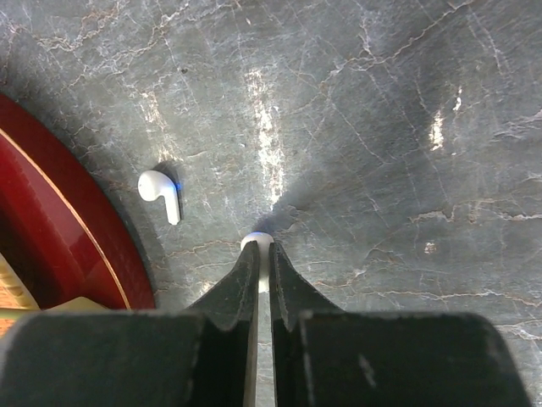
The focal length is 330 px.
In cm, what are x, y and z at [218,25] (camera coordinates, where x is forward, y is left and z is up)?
(12.8, 2.0, 6.9)

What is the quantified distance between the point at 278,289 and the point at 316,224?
6.4 cm

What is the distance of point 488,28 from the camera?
0.334ft

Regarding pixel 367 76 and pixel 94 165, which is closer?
pixel 367 76

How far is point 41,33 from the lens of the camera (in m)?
0.156

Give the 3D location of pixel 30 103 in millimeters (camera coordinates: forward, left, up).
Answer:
(178, 130, 55)

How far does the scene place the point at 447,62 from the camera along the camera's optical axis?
10.9 centimetres

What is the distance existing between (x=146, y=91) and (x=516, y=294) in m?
0.183

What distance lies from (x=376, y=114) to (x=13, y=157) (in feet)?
0.678

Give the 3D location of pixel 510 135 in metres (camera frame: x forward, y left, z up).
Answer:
(0.112, -0.083, 0.024)

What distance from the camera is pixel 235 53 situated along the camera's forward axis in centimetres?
13.1

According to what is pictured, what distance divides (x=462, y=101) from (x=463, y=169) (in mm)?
25

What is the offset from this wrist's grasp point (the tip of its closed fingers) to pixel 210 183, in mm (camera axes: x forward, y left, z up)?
(13, 27, 31)

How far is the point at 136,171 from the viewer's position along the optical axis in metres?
0.174

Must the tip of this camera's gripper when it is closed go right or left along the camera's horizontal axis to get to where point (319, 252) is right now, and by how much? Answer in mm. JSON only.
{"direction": "right", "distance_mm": 26}

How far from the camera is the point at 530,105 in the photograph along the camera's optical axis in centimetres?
10.7

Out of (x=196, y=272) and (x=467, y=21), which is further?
(x=196, y=272)

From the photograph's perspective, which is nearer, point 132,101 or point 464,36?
point 464,36

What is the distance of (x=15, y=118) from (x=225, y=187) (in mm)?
115

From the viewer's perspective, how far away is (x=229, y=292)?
3.53 inches

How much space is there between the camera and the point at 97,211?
0.582 feet

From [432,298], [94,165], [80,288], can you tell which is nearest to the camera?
[432,298]

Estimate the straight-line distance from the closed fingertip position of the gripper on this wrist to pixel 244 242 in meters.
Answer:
0.021

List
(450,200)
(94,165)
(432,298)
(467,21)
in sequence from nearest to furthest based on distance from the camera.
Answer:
(467,21), (450,200), (432,298), (94,165)

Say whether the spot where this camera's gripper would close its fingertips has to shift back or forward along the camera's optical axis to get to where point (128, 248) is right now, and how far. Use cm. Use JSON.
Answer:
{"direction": "forward", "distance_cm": 4.3}

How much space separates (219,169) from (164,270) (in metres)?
0.083

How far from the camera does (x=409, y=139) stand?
123mm
